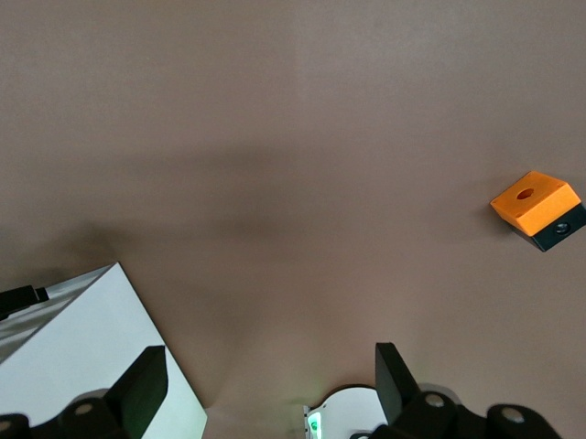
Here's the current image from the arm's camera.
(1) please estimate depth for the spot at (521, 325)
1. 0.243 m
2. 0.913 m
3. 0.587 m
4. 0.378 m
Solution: 3.
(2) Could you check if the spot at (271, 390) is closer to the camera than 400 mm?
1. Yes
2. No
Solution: 2.
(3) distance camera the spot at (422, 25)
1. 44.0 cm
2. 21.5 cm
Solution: 1.
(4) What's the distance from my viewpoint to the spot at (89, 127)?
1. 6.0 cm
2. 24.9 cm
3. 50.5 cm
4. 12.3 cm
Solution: 3.
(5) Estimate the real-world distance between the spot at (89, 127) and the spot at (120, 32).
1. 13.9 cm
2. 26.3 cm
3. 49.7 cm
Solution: 1.
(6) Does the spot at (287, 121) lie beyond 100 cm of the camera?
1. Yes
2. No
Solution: 2.
